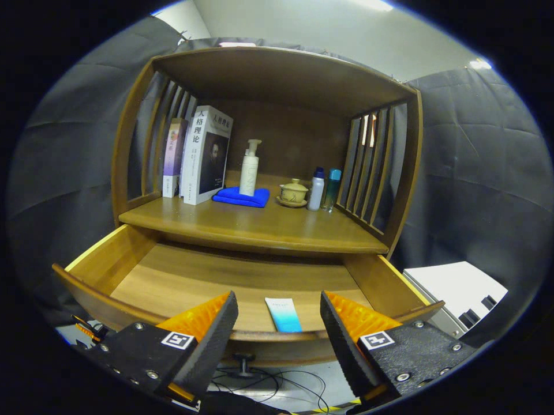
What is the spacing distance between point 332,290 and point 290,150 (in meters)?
0.491

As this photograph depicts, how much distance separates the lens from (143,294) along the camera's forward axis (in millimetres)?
228

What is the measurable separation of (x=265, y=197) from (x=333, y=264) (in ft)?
0.922

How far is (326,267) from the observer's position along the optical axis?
422 mm

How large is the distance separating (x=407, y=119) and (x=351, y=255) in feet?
1.255

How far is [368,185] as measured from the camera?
427 millimetres

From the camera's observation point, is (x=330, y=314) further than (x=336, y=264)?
No

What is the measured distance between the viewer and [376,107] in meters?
0.397

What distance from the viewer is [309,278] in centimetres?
37.1

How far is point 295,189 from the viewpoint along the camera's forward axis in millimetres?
502

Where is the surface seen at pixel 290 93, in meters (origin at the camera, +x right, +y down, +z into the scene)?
(0.038, -0.373, 0.444)

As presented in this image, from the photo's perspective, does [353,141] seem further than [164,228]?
Yes

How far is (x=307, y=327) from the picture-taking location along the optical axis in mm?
232

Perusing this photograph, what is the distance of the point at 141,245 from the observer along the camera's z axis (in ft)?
1.048

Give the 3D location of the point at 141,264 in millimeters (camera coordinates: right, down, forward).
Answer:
(-283, 132, 302)

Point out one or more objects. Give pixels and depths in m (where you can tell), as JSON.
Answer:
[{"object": "pulled-out drawer", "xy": [100, 259]}, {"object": "small blue-and-white tube", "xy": [283, 314], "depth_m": 0.245}]

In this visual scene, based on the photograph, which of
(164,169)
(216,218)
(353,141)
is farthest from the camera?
(353,141)

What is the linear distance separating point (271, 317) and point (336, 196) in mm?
478
